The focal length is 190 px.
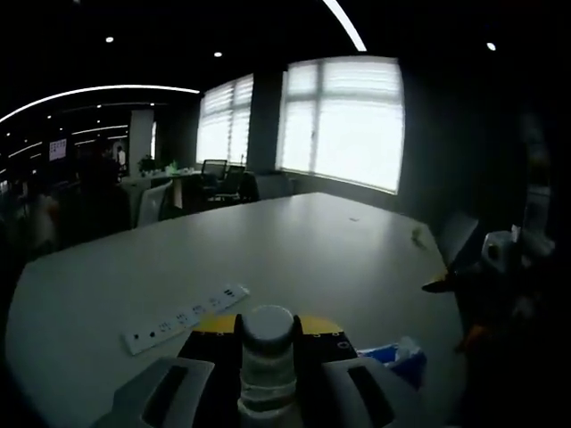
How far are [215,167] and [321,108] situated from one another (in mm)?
1857

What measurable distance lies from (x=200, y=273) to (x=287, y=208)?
64.3 cm

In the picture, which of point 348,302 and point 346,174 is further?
point 346,174

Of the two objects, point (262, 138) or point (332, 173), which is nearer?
point (332, 173)

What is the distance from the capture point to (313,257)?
0.558 metres

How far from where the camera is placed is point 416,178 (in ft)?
4.623

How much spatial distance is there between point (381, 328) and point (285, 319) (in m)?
0.334

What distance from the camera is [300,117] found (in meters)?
2.176

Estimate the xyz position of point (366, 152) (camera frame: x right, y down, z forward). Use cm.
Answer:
(97.3, -78.8, 177.9)

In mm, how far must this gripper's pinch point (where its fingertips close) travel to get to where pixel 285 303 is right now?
283

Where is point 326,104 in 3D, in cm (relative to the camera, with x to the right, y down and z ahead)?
(60.8, -145.4, 188.4)

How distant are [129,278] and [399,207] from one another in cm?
205.1

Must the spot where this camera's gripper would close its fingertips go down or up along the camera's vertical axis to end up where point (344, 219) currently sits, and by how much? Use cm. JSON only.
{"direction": "up", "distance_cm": 7.9}

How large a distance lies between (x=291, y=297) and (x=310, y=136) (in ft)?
7.289

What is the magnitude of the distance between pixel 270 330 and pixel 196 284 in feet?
1.248

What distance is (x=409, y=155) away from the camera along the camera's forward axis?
1391mm

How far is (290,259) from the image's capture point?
54.0 centimetres

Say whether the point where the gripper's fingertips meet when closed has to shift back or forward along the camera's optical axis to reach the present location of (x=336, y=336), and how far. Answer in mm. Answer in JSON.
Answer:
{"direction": "back", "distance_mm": 44}

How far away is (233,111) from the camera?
2922mm

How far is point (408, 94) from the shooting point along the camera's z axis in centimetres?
117.5

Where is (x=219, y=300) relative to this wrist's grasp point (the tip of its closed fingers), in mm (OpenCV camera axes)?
(-121, 111, 247)

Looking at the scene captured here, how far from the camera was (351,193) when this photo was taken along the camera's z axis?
1.946 m

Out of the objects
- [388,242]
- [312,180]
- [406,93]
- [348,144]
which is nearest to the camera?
[388,242]

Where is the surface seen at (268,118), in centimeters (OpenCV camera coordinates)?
(-12.1, -156.0, 243.5)

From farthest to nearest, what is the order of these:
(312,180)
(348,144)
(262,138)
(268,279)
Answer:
1. (262,138)
2. (312,180)
3. (348,144)
4. (268,279)

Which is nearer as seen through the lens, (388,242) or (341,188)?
(388,242)

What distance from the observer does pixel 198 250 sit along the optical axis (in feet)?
1.827
